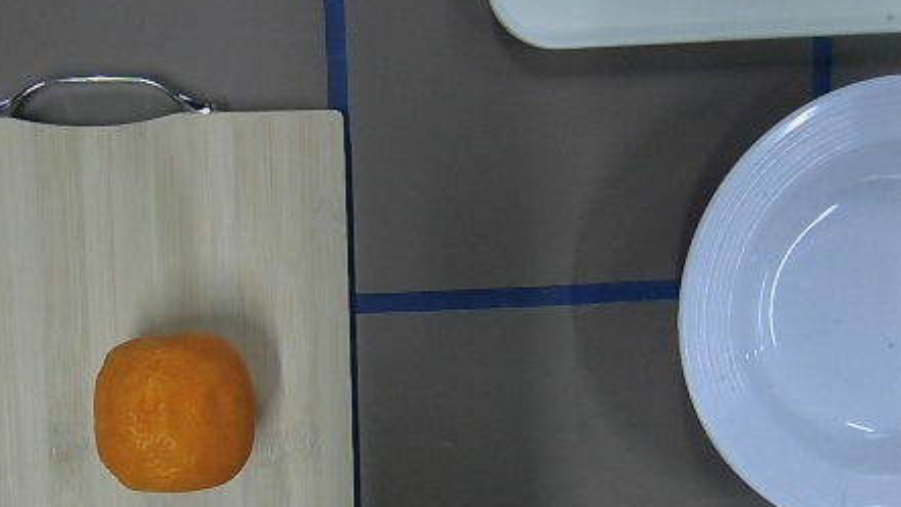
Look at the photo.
Tell me if the orange at (175, 396) would slide into a 0.052 m opening without touching the sides. Write 1 for yes and 0 for no.
=> 0
What is the true 3D distance from the orange at (175, 396) to the round plate at (830, 269)?
=> Around 0.330 m
